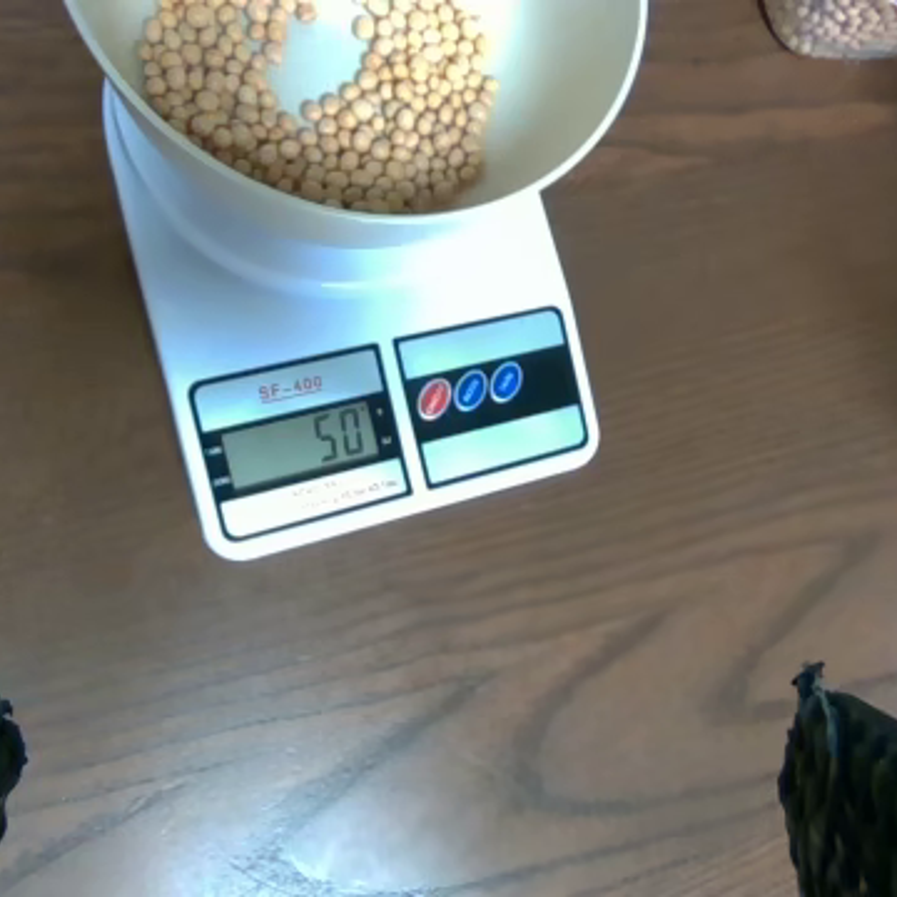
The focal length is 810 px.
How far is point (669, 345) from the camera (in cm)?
34.2
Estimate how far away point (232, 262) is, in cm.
26.4
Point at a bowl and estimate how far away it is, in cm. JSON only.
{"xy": [564, 41], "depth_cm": 25.8}
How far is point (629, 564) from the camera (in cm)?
32.4
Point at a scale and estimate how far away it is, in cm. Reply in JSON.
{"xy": [377, 377], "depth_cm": 28.6}
